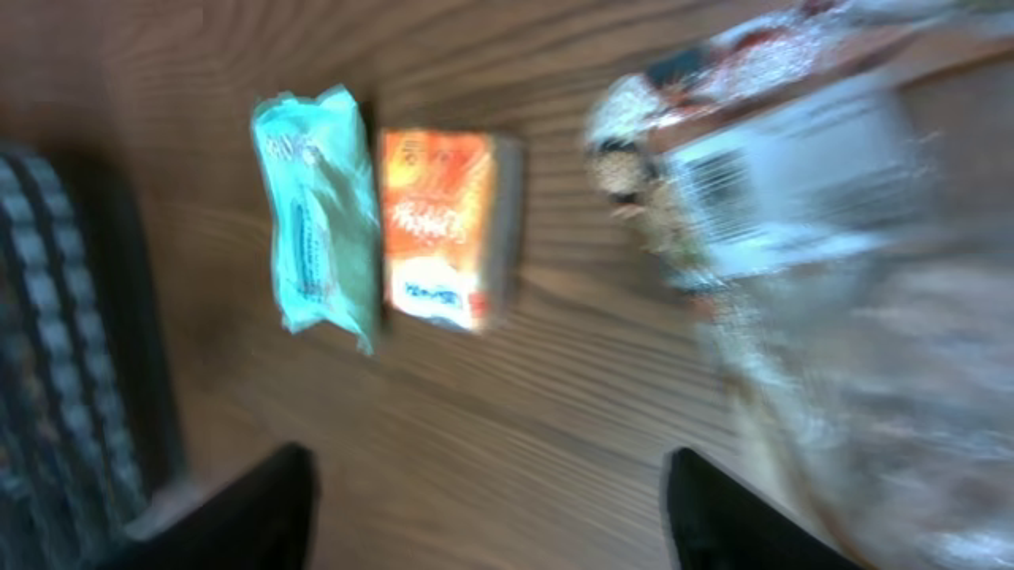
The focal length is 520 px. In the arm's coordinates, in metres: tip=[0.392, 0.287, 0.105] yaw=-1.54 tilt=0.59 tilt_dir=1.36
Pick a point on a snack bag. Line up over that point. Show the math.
Snack bag: at (452, 171)
Where the gripper would land: (672, 304)
Gap right in the image ≈ -0.076 m
Gap up in the image ≈ 0.044 m
Image right, in the arm's axes = (cos(yaw), sin(yaw)) = (cos(-1.54), sin(-1.54)) = (0.031, -1.000)
Image up, in the arm's axes = (-sin(yaw), cos(yaw)) = (1.000, 0.031)
Move = gap right × image right + gap up × image up = -0.076 × (0.031, -1.000) + 0.044 × (1.000, 0.031) = (0.042, 0.077) m
New position = tip + move = (0.392, 0.287) + (0.042, 0.077) = (0.434, 0.364) m
Distance to move = √(0.042² + 0.077²) = 0.088 m
Lined up to begin with (within 0.02 m)? 0.088 ≥ 0.02, so no
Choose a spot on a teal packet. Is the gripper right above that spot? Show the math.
Teal packet: at (308, 132)
Where the gripper would land: (672, 304)
Gap right in the image ≈ -0.164 m
Gap up in the image ≈ 0.058 m
Image right, in the arm's axes = (cos(yaw), sin(yaw)) = (cos(-1.54), sin(-1.54)) = (0.031, -1.000)
Image up, in the arm's axes = (-sin(yaw), cos(yaw)) = (1.000, 0.031)
Move = gap right × image right + gap up × image up = -0.164 × (0.031, -1.000) + 0.058 × (1.000, 0.031) = (0.053, 0.166) m
New position = tip + move = (0.392, 0.287) + (0.053, 0.166) = (0.445, 0.453) m
Distance to move = √(0.053² + 0.166²) = 0.174 m
Lined up (within 0.02 m)? 0.174 ≥ 0.02, so no
